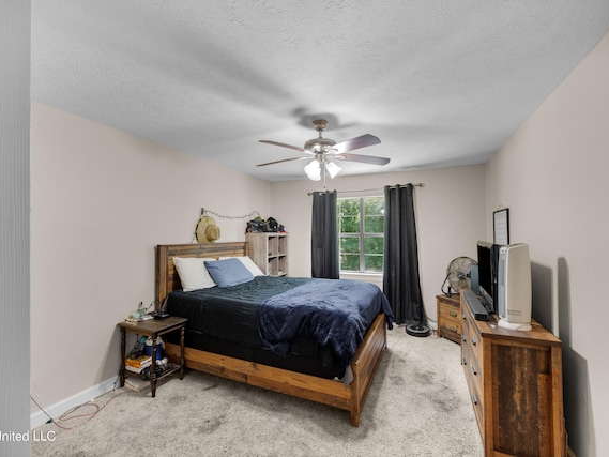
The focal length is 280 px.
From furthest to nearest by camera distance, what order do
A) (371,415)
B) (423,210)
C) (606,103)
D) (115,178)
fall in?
1. (423,210)
2. (115,178)
3. (371,415)
4. (606,103)

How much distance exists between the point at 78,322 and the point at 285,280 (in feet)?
6.94

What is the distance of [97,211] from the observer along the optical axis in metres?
2.50

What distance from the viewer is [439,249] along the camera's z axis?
4198 millimetres

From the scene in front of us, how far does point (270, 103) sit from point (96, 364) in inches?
105

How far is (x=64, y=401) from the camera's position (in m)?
2.25

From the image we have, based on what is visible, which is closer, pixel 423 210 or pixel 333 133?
pixel 333 133

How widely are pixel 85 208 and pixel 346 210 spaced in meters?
3.62

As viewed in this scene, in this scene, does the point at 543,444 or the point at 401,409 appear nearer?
the point at 543,444

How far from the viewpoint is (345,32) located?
139 cm

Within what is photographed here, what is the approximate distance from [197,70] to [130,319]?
2282mm

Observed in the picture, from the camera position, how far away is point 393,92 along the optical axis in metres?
1.97

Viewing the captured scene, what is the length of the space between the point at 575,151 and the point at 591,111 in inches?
9.5

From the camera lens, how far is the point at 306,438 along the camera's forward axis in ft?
6.42

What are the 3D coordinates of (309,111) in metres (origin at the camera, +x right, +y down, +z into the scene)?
(0.04, -0.93, 2.26)

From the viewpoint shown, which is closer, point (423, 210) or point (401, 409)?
point (401, 409)

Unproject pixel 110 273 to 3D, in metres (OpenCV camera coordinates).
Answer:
(-1.77, 0.41, 2.59)

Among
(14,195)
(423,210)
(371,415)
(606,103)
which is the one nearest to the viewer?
(14,195)

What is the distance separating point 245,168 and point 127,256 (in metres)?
2.04

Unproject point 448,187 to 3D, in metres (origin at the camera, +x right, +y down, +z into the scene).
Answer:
(2.11, -0.59, 4.13)

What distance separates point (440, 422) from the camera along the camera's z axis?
6.93 ft

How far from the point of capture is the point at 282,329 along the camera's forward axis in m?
2.35

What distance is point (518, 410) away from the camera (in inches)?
66.8
